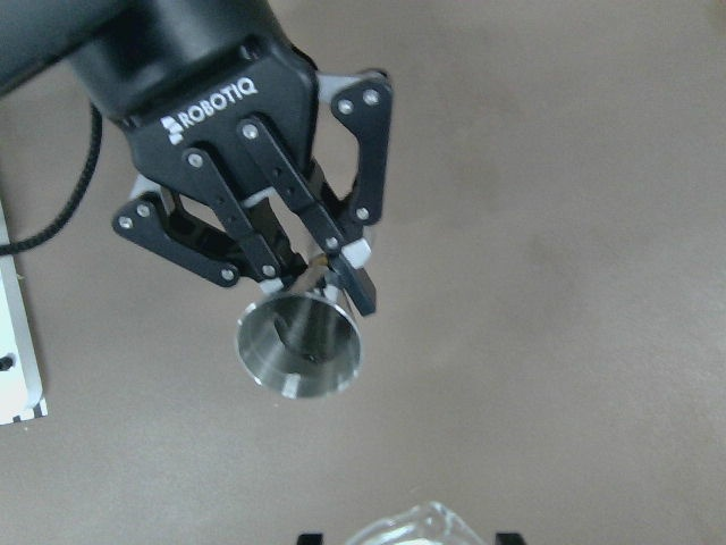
what is distance between the surface at column 264, row 488 and the surface at column 11, row 56
0.305 meters
Which is closer to the camera if you compare the surface at column 264, row 488 and the surface at column 703, row 412?
The surface at column 703, row 412
From where this photo was taken, how far away is the surface at column 11, row 56?
0.144 meters
How far into the scene is the surface at column 631, row 195, counting from the camera?
0.317 meters
Taking 0.3 meters as the threshold, is the surface at column 7, row 78 beyond it from the camera?
No
